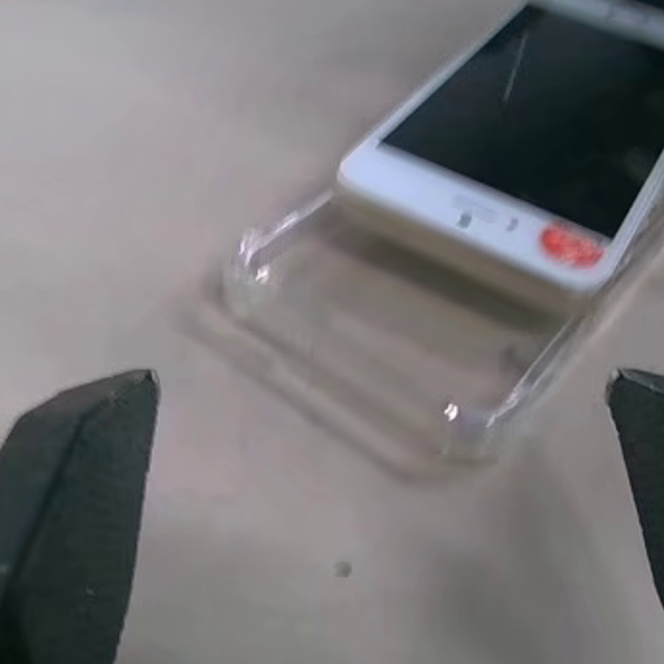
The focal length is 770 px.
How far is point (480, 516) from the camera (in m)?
0.12
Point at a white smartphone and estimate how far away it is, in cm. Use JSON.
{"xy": [495, 170], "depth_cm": 15.2}
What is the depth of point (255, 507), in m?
0.12
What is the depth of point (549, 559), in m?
0.11
